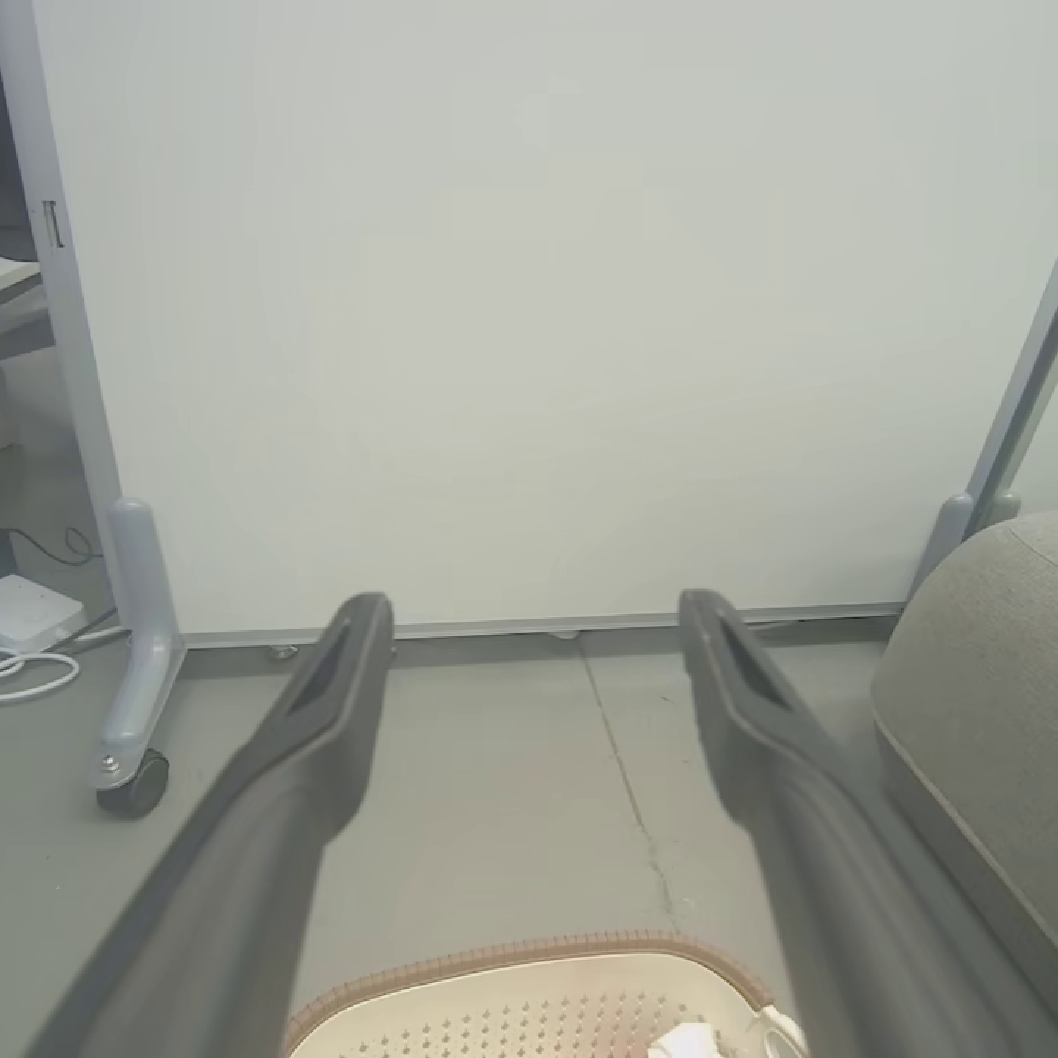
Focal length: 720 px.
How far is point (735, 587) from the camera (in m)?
0.906
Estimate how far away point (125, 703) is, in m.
0.671
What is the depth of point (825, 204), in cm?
67.4
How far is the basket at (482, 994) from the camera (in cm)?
40.1
